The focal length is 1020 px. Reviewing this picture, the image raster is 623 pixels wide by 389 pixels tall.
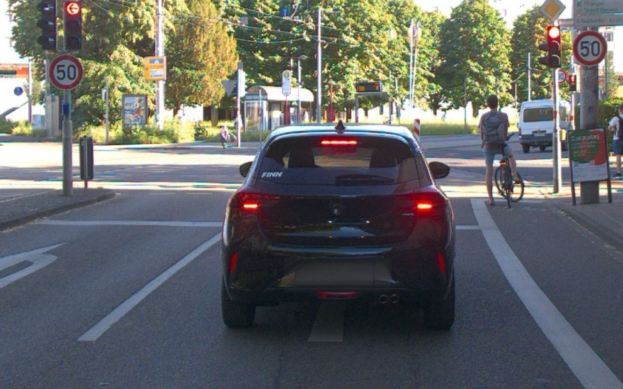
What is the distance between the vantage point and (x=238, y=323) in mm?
7388

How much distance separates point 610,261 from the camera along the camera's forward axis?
34.8 ft

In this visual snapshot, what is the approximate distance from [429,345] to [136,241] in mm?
6239

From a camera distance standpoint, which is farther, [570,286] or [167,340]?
[570,286]

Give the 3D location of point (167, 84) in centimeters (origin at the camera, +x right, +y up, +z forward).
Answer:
(-907, 665, 6472)

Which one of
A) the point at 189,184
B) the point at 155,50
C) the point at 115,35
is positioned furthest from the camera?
the point at 155,50

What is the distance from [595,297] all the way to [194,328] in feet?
11.5

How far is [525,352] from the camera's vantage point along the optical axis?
6.81 meters

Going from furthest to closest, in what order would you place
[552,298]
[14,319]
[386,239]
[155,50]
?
[155,50] > [552,298] > [14,319] > [386,239]

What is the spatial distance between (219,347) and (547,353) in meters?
2.21

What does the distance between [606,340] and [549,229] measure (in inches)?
274

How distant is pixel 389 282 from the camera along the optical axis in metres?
6.87

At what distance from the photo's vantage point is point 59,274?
10.0 m

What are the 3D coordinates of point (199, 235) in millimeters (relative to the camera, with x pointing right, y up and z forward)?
(-1426, -489, 13134)

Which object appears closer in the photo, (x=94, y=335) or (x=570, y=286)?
(x=94, y=335)

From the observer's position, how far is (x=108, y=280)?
9.65 m

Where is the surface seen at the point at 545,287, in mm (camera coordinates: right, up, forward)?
(2140, -811, 9229)

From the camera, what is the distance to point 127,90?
61.2m

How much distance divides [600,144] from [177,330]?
3172 centimetres

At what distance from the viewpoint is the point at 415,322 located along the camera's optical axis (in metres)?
7.41

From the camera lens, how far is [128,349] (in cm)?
686

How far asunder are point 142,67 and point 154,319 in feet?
188

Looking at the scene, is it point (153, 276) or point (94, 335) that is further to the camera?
point (153, 276)
